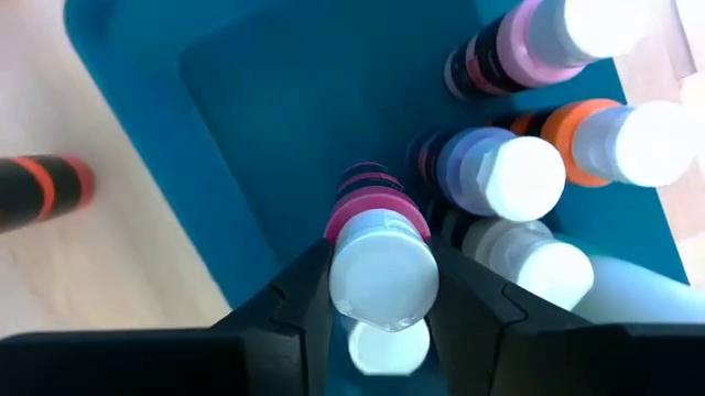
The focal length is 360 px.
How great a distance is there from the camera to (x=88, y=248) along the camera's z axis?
0.208 m

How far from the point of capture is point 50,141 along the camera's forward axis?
0.197m

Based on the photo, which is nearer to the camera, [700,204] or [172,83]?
[172,83]

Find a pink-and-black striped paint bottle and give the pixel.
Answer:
(372, 209)

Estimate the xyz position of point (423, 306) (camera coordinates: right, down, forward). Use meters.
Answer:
(0.018, 0.028, 0.090)

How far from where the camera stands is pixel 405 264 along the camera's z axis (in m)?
0.087

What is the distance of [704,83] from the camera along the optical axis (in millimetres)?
213

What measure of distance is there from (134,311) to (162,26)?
0.163 m

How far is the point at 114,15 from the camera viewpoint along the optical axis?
0.140 metres

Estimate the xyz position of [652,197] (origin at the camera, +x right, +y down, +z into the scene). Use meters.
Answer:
(0.130, 0.001, 0.153)

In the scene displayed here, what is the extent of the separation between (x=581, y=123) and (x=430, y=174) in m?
0.062

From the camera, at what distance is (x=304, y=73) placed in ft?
0.651

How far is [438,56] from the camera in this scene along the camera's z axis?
0.659 feet

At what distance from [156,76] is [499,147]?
15.8 cm

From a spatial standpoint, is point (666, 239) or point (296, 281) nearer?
point (296, 281)

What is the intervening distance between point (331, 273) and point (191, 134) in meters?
0.130

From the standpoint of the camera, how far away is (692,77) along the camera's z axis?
0.212m

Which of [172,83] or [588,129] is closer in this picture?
[588,129]
